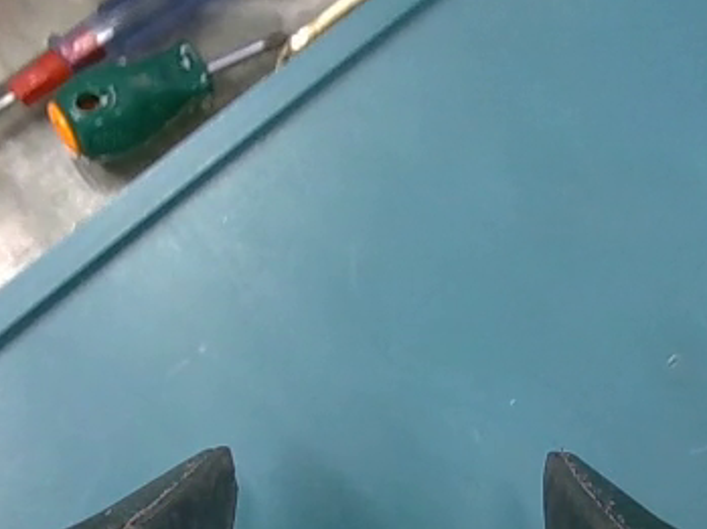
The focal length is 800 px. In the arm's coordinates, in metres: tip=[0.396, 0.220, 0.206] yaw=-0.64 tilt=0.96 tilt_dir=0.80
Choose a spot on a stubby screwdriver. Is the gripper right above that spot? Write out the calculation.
Stubby screwdriver: at (140, 104)
Going straight down, the gripper lands at: (363, 461)
Offset right in the image ~ -0.071 m
Offset up in the image ~ 0.129 m
Image right, in the arm's axes = (cos(yaw), sin(yaw)) = (cos(-0.64), sin(-0.64)) = (0.802, -0.597)
Image up, in the arm's axes = (-sin(yaw), cos(yaw)) = (0.597, 0.802)
Move = offset right * image right + offset up * image up = -0.071 * (0.802, -0.597) + 0.129 * (0.597, 0.802) = (0.020, 0.146) m
Goal = tip + move = (0.396, 0.220) + (0.020, 0.146) = (0.416, 0.366) m
Distance to move = sqrt(0.020**2 + 0.146**2) = 0.147 m
Lined up (within 0.02 m)? 0.147 >= 0.02, so no
